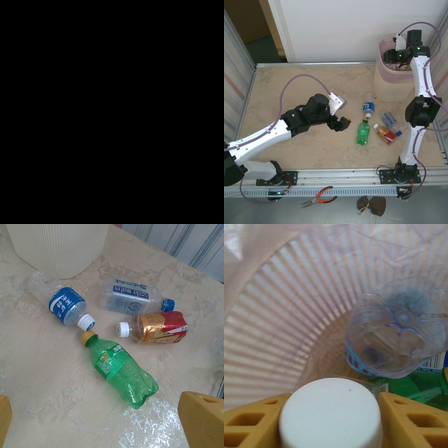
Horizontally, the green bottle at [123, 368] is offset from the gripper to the right.
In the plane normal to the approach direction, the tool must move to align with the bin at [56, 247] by 7.3 centimeters left and 7.0 centimeters up.
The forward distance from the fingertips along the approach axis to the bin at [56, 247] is 32.6 centimeters.
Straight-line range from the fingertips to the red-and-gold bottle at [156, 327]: 27.9 centimeters.
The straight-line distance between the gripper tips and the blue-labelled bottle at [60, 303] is 26.9 centimeters.
